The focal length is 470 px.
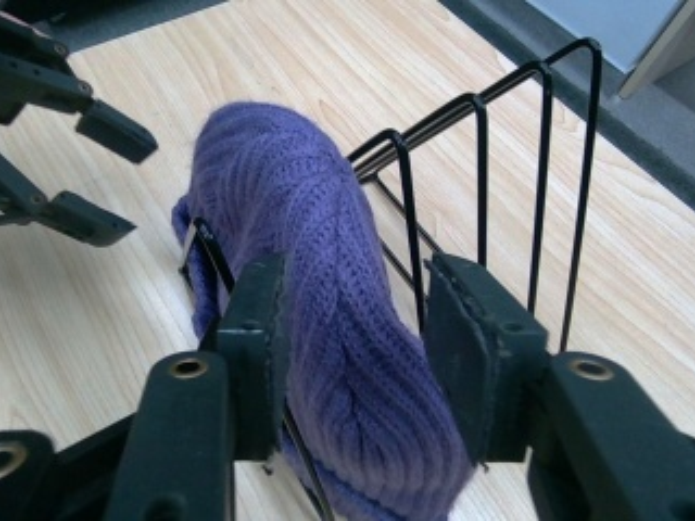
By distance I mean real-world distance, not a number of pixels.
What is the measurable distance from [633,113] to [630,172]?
1.099 m

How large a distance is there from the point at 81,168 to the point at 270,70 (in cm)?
17.7

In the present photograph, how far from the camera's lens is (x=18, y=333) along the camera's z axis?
277 mm

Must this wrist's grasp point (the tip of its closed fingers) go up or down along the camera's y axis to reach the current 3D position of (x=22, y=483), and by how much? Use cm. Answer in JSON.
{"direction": "down", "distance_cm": 1.8}

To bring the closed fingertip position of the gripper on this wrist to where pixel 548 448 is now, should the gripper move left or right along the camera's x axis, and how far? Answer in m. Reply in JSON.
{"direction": "right", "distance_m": 0.027}

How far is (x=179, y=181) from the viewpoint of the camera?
0.343 meters

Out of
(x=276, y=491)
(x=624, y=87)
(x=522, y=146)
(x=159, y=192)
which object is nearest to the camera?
(x=276, y=491)

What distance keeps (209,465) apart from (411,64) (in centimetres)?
43.5

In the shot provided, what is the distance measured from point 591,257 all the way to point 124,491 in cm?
35.8

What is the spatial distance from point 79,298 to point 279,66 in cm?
25.6

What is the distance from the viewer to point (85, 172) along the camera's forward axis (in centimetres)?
34.0

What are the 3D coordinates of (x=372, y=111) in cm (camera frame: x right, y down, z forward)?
(2.0, -12.4, 39.5)

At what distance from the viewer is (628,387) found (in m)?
0.066

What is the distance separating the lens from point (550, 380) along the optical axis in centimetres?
6.9

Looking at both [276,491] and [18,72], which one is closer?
[18,72]

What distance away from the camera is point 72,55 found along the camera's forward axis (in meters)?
0.396

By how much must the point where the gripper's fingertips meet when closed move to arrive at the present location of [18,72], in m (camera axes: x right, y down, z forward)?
(-0.155, -0.094, 0.096)

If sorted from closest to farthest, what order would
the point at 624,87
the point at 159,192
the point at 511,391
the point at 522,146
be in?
the point at 511,391, the point at 159,192, the point at 522,146, the point at 624,87

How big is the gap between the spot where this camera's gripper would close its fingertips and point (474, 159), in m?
0.301

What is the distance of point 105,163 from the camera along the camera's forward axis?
345 mm

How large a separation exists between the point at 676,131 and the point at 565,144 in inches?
44.62

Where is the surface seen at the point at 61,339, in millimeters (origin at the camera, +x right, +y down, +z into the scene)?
(-175, 49, 278)

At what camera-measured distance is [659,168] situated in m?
1.209

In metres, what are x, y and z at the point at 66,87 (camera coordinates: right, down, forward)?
(-0.143, -0.088, 0.230)

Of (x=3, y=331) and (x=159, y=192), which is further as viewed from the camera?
(x=159, y=192)

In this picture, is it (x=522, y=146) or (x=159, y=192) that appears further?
(x=522, y=146)

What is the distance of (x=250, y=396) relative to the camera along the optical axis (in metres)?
0.071
